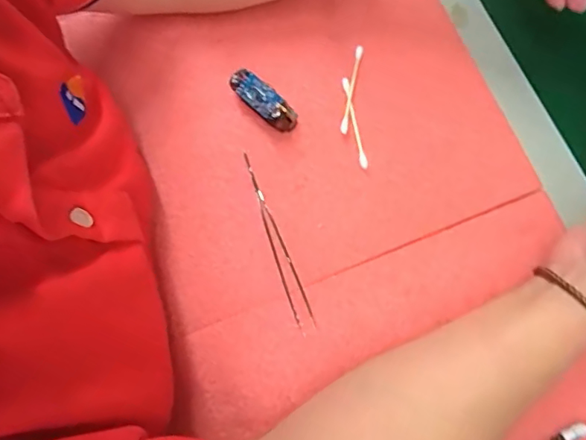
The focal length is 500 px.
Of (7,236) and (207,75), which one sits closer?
(7,236)

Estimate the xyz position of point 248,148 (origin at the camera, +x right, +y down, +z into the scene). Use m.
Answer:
(-0.032, -0.052, 0.365)

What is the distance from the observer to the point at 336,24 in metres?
0.378

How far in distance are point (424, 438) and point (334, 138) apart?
0.668ft

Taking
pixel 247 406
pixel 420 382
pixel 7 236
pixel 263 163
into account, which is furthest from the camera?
pixel 263 163

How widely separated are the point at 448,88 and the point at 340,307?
0.578 ft

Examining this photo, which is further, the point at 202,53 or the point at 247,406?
the point at 202,53

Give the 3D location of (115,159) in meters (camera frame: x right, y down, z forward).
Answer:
(-0.106, -0.036, 0.303)

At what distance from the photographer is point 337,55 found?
37.5cm

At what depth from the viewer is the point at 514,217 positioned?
0.337 meters

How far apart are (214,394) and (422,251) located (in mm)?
165

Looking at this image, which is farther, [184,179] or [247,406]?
[184,179]

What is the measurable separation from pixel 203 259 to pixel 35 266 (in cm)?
14.2

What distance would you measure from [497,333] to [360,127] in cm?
16.7

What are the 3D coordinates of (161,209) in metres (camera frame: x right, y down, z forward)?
(-0.093, -0.007, 0.364)

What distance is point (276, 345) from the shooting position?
13.22 inches

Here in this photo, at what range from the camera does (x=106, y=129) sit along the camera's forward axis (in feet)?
1.022

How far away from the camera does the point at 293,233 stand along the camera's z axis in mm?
349

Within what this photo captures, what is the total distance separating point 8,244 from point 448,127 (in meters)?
0.280

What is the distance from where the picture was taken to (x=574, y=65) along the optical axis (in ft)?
1.393

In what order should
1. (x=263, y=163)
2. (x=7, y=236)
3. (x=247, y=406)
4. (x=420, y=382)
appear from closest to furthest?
(x=7, y=236) → (x=420, y=382) → (x=247, y=406) → (x=263, y=163)

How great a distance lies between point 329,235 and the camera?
1.140 ft

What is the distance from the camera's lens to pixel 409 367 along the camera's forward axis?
286mm
